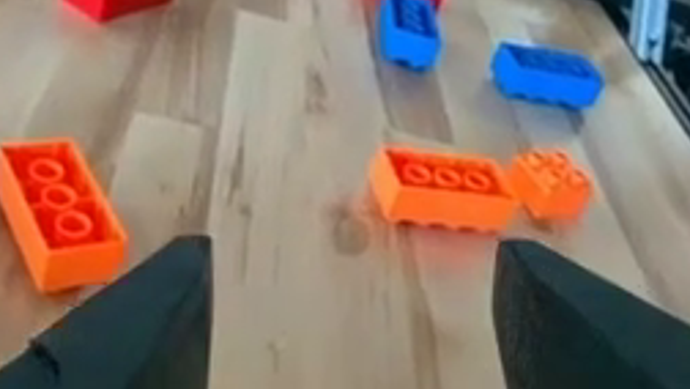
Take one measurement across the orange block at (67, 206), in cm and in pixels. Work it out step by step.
Actual size ≈ 3.7 cm
Opposite edges: (11, 232), (101, 192)
Apparent size = sqrt((101 - 11)^2 + (232 - 192)^2) = 98 px
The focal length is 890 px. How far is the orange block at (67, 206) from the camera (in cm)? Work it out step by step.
Depth = focal length * actual size / apparent size = 890 * 3.7 / 98 = 33.6 cm
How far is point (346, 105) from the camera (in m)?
0.506
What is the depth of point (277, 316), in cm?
35.0
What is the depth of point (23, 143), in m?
0.358
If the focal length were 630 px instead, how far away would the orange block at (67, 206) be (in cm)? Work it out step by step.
Depth = focal length * actual size / apparent size = 630 * 3.7 / 98 = 23.8 cm
